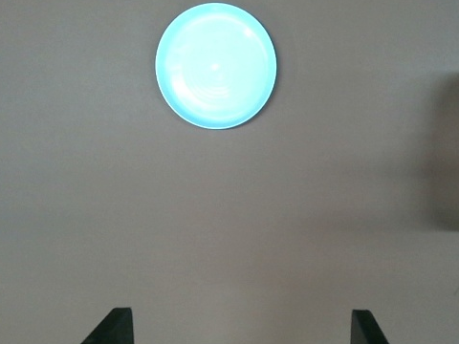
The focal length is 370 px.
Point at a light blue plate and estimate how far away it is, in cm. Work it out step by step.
Pixel: (216, 59)
Endpoints: (216, 3), (216, 128)
Size in pixels = 128 - 3 = 125 px
Real size: about 18.5 cm
Depth = focal length * real size / size in pixels = 370 * 18.5 / 125 = 54.8 cm
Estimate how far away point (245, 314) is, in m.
0.66
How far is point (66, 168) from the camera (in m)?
0.62
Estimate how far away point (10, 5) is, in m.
0.57
